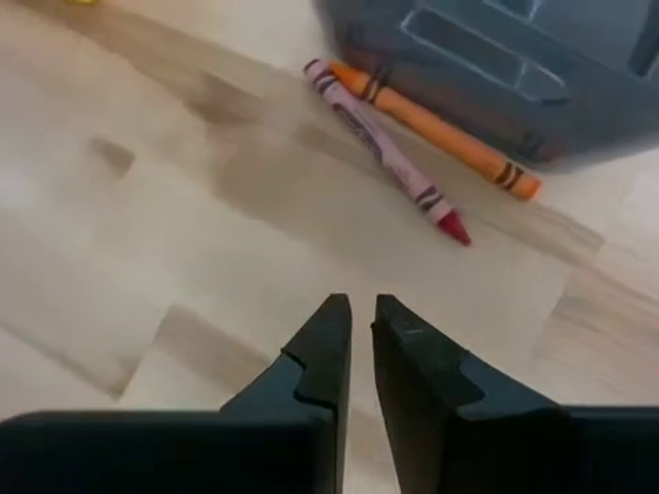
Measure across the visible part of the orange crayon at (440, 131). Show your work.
Real size ≈ 9.4 cm
Edges: (332, 62), (535, 192)
Apparent size = √((535 - 332)² + (192 - 62)²) = 241 px
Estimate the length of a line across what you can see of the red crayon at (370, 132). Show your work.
Real size ≈ 9.6 cm
Edges: (310, 64), (468, 244)
Apparent size = √((468 - 310)² + (244 - 64)²) = 240 px
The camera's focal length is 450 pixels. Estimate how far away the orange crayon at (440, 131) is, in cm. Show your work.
Depth = focal length × real size / apparent size = 450 × 9.4 / 241 = 17.6 cm
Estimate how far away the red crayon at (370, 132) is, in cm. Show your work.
Depth = focal length × real size / apparent size = 450 × 9.6 / 240 = 18.0 cm
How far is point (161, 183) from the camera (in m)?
0.18
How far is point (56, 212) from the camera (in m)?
0.18
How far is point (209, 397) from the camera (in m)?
0.17
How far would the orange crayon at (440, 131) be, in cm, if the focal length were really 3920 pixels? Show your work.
Depth = focal length × real size / apparent size = 3920 × 9.4 / 241 = 152.9 cm
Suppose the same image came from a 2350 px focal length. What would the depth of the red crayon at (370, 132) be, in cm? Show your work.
Depth = focal length × real size / apparent size = 2350 × 9.6 / 240 = 94.0 cm
